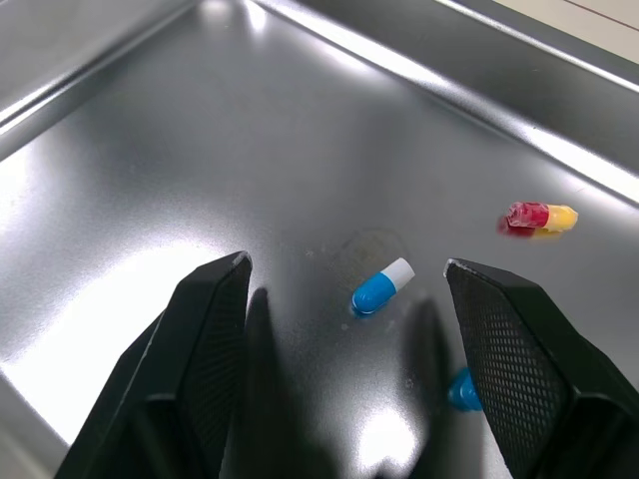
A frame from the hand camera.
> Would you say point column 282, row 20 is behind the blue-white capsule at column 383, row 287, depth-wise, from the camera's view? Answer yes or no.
yes
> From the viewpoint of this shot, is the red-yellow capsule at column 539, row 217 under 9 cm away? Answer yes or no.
no
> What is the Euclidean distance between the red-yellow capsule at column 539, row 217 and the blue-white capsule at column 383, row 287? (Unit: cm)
5.6
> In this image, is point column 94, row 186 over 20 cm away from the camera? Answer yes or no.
no
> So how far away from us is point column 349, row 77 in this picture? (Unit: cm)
15.0
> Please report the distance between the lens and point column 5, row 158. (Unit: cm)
12.5
